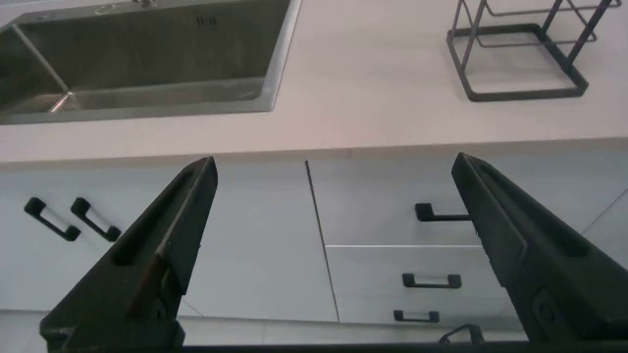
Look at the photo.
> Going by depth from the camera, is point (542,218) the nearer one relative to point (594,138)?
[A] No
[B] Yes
[B] Yes
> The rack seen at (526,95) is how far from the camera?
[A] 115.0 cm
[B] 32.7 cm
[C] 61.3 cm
[B] 32.7 cm
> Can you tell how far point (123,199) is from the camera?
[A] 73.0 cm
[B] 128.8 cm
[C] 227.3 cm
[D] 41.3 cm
[D] 41.3 cm
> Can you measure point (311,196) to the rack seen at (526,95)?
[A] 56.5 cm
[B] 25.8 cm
[B] 25.8 cm
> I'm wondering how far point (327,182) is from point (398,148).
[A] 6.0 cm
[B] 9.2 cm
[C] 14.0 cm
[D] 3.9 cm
[B] 9.2 cm
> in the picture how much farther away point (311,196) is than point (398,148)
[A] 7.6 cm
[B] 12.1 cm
[A] 7.6 cm
